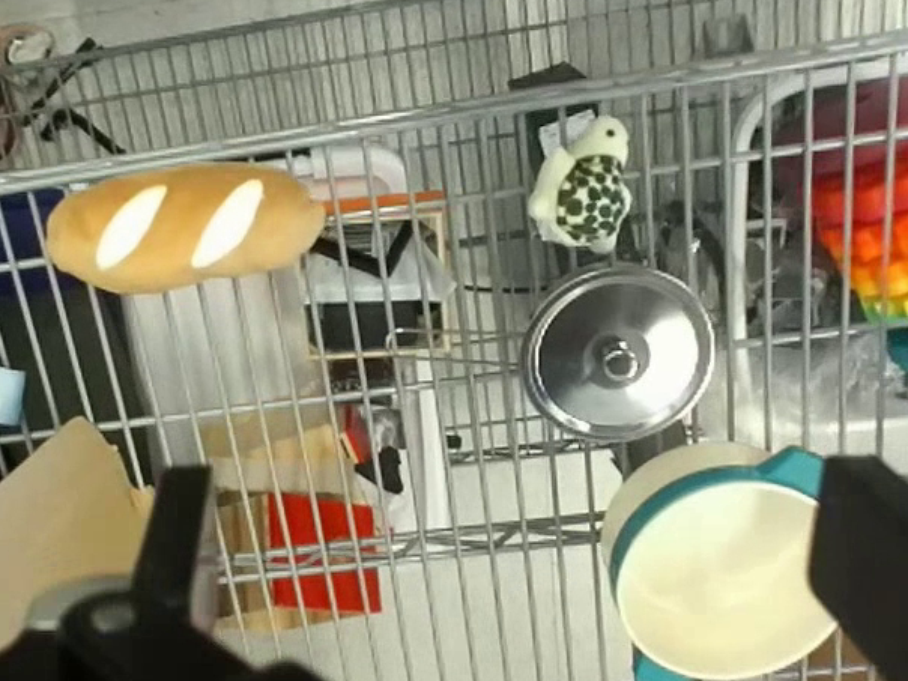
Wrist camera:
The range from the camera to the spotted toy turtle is 0.55 m.
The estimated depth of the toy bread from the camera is 0.54 m.
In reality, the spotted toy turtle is 0.05 m wide.
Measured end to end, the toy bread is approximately 0.14 m.
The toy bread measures 0.06 m across.
